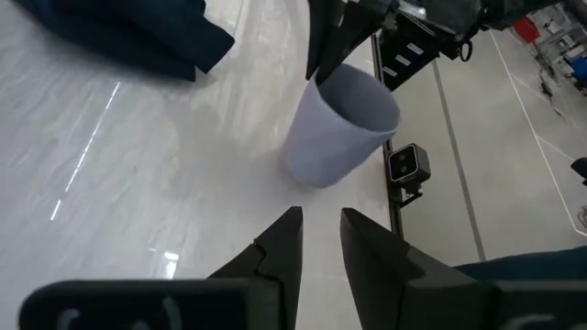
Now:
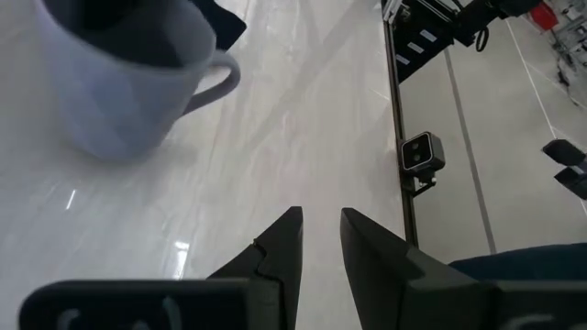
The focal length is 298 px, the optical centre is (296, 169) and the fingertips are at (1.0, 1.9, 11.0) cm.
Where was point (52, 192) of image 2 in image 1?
[37, 204]
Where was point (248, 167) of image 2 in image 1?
[237, 176]
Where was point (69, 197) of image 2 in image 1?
[53, 208]
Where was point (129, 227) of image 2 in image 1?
[117, 238]
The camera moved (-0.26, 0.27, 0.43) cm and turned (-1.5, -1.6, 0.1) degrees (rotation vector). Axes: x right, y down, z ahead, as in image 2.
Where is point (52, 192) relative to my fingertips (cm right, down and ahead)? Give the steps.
Same point in image 1: (37, 204)
Lens distortion: small
With the camera's turn undone = (37, 204) rotated by (1.5, 1.6, -0.1) degrees = (52, 196)
Parallax in y = 196 - 192 = 4 px, too small to triangulate
Estimated depth: about 21.4 cm
Right of the camera: about -17.8 cm
Down from the camera: about 1.7 cm
Offset = (right, down, depth) - fingertips = (-17.8, 1.7, 21.4) - (1.0, 1.9, 11.0) = (-18.8, -0.2, 10.4) cm
Between the fingers? no
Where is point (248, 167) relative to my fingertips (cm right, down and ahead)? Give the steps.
Same point in image 1: (237, 176)
Lens distortion: small
With the camera's turn undone = (237, 176) rotated by (1.5, 1.6, -0.1) degrees = (246, 168)
Parallax in x = 246 - 248 = -2 px, too small to triangulate
Estimated depth: about 30.2 cm
Right of the camera = (x - centre x) * depth / focal length = (248 - 296) * 30.2 / 298 = -4.9 cm
Down from the camera = (y - centre y) * depth / focal length = (167 - 169) * 30.2 / 298 = -0.2 cm
Offset = (right, down, depth) - fingertips = (-4.9, -0.2, 30.2) - (1.0, 1.9, 11.0) = (-5.9, -2.1, 19.2) cm
Between the fingers? no
